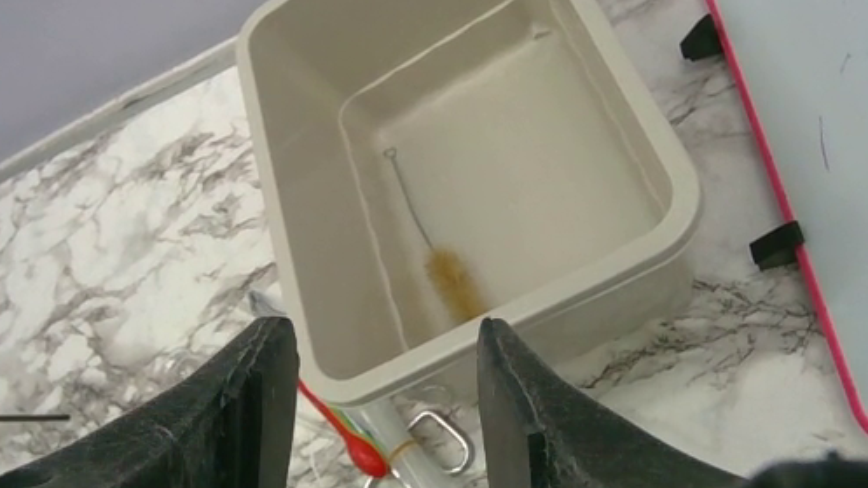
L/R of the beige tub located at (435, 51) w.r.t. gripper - right
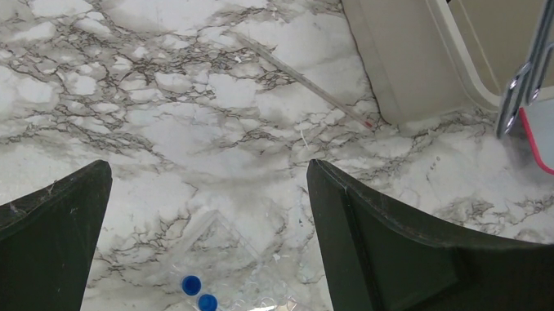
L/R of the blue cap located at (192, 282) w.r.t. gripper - left
